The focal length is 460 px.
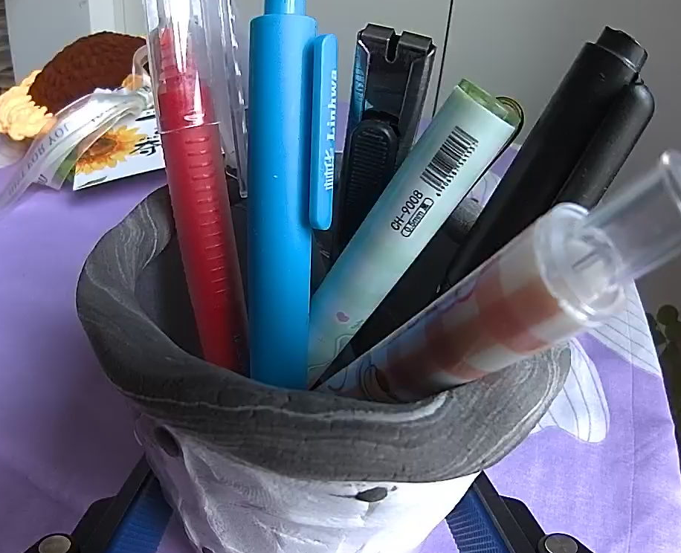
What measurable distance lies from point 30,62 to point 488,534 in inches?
36.93

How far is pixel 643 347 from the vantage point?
203 mm

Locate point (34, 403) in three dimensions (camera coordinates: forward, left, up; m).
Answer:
(0.141, 0.116, -0.045)

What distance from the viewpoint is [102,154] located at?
257mm

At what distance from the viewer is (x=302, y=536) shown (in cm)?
5.9

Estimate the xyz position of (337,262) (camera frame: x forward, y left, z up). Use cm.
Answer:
(7.7, 0.1, 0.2)

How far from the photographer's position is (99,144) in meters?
0.265

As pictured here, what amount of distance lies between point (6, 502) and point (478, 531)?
0.476 ft

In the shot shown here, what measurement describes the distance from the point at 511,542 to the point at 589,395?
0.424 feet

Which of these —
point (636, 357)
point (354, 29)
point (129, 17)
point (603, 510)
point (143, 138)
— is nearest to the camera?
point (603, 510)

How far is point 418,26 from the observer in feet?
1.806

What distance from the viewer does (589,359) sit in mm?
193

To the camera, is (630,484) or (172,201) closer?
(172,201)

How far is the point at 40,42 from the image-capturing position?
24.06 inches

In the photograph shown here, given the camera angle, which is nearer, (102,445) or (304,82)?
(304,82)

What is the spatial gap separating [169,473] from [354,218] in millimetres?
52

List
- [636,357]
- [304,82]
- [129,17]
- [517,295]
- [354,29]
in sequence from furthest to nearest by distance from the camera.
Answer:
[129,17] → [354,29] → [636,357] → [304,82] → [517,295]

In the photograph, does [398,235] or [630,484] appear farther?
[630,484]

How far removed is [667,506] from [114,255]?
0.201m

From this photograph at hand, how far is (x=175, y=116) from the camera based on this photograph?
6.5cm

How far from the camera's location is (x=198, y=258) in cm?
7.4

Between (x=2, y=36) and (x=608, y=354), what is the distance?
44.77 inches

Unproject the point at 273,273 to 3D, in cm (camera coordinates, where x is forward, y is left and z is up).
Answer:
(7.3, 1.1, 0.1)
